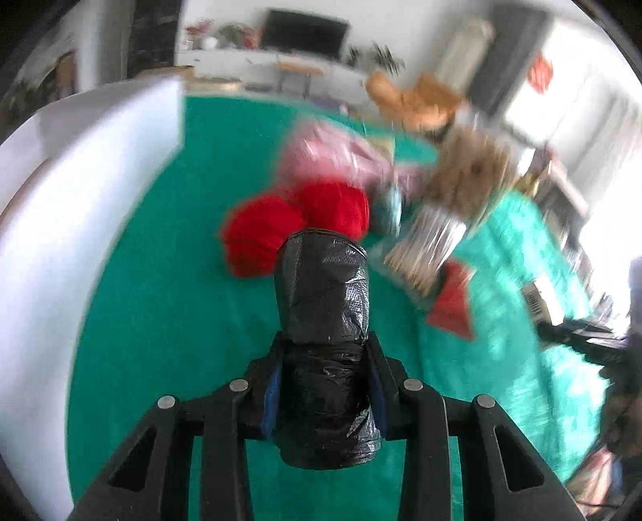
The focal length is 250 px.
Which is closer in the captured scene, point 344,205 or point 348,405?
point 348,405

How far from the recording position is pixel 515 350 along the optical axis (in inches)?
8.04

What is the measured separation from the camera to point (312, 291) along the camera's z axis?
10.6 cm

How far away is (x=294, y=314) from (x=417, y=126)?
1887 mm

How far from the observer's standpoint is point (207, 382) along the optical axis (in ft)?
0.43

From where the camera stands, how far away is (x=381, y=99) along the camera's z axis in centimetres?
143.4

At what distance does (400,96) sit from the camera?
5.341 ft

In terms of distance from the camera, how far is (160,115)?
0.572 ft

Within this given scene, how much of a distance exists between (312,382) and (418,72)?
10.225ft

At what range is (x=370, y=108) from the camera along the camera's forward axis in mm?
2061

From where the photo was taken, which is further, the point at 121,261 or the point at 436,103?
the point at 436,103

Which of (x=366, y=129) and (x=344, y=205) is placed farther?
(x=366, y=129)

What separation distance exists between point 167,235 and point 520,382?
0.37m

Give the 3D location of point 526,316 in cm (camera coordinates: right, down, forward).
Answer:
(26.5, 5.3, 24.1)

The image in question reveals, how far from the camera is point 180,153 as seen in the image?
9.38 inches

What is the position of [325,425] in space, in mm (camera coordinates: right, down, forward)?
(0, 56, 81)

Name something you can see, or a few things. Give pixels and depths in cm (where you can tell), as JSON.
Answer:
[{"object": "pink mask pack", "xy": [325, 160], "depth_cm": 16.8}, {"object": "black plastic bag roll", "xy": [325, 305], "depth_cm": 10.4}, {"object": "white board", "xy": [68, 192]}, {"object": "green tablecloth", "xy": [169, 305], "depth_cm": 14.8}]

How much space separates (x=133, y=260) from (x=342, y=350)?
17.5 centimetres
